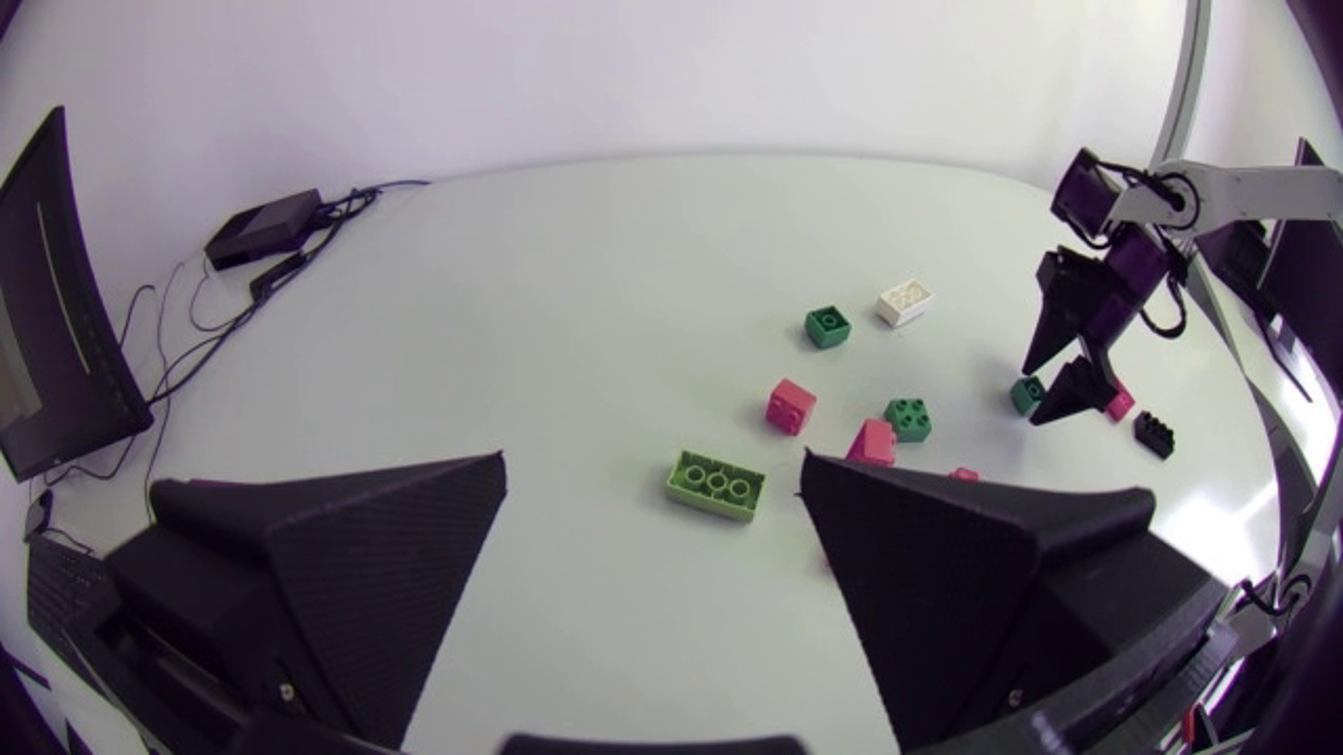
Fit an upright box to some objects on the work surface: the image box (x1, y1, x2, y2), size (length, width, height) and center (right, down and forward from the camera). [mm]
1. light green toy brick: [665, 451, 766, 522], [63, 36, 23], [30, 78, 325] mm
2. pink toy brick: [766, 380, 816, 436], [32, 24, 32], [91, 27, 363] mm
3. dark green toy brick: [806, 306, 850, 348], [38, 37, 23], [146, -41, 427] mm

